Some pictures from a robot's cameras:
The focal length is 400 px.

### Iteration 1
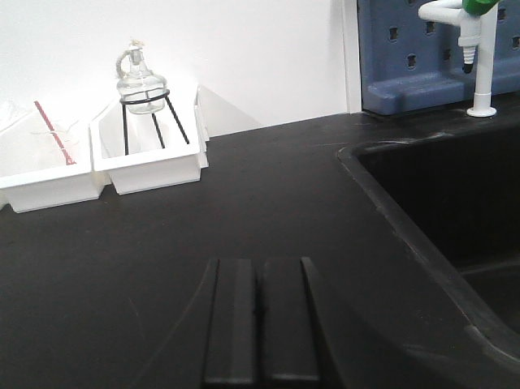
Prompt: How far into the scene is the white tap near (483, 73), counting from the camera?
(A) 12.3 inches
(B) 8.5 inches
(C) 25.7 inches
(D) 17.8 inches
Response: C


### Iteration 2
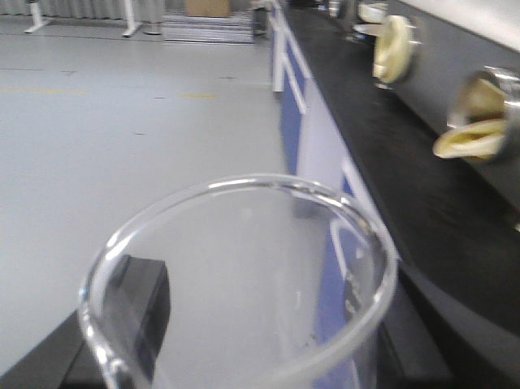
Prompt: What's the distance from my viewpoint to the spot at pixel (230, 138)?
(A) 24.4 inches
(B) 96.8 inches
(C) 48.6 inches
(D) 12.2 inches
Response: B

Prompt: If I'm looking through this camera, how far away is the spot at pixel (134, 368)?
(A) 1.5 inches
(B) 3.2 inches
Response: B

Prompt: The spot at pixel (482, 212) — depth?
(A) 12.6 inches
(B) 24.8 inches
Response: B


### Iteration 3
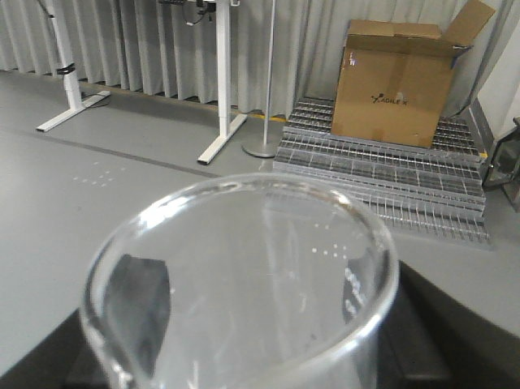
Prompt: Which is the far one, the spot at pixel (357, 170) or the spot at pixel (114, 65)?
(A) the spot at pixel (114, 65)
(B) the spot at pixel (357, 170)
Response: A

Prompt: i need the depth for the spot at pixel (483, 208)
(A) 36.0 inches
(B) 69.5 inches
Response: B

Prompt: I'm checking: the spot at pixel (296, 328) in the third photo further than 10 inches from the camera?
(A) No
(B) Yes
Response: A


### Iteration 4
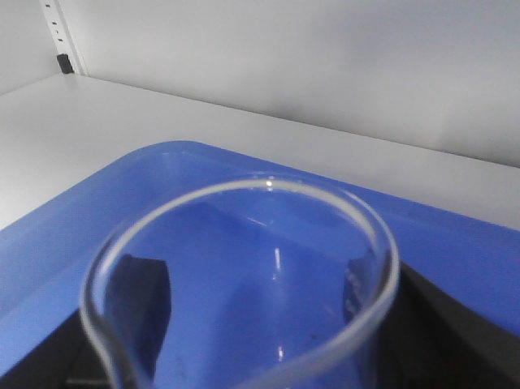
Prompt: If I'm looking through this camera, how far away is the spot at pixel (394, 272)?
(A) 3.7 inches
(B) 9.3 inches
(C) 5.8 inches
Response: A


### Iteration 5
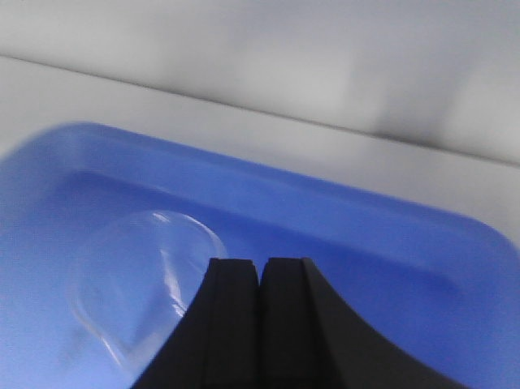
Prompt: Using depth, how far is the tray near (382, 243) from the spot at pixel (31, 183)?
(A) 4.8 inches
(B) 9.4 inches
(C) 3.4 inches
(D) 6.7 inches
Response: B

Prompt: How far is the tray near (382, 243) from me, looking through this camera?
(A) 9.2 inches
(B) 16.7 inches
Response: A

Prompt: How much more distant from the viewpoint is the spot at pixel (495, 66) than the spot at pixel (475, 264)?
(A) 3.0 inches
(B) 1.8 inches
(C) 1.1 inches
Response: B


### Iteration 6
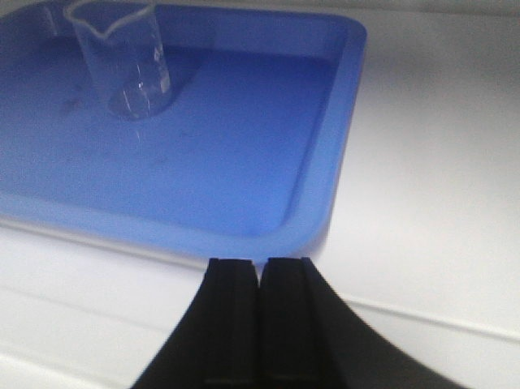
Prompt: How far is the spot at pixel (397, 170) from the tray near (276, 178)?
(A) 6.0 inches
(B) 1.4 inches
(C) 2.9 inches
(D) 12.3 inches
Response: C

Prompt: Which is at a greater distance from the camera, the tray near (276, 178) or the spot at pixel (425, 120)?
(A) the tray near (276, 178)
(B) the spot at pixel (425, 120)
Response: B

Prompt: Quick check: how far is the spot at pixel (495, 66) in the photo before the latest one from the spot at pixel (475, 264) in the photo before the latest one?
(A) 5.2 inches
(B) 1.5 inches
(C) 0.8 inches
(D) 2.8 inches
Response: A

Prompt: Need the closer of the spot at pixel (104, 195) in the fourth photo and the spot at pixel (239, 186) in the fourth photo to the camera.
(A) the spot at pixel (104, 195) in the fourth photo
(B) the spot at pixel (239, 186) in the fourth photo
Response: B

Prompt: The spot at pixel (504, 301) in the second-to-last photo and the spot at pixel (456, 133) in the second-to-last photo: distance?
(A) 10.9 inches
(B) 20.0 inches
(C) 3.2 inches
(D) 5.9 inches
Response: D

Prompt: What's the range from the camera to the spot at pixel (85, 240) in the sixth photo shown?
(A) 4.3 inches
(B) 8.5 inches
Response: B

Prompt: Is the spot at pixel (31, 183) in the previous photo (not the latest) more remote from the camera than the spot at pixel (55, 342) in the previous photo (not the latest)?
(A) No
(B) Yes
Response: B

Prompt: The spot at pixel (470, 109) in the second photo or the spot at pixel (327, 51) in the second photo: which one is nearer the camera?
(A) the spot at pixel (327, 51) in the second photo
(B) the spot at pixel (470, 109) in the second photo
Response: B

